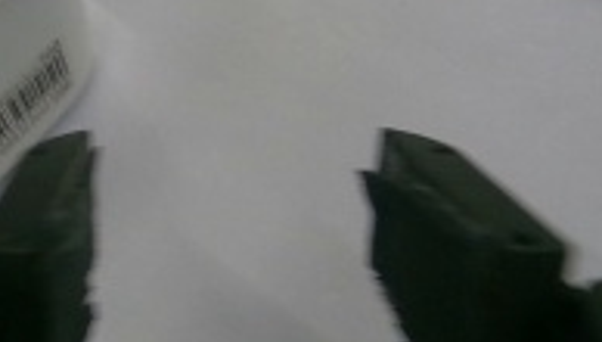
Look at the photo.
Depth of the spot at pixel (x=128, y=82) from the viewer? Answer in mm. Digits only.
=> 179
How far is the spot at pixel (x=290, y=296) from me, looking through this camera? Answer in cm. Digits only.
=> 15.4
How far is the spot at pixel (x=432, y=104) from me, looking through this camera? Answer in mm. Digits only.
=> 181
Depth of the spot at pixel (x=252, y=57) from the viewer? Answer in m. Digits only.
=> 0.185
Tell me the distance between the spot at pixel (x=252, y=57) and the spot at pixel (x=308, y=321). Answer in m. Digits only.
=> 0.073
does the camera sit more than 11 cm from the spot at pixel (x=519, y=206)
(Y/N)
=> N
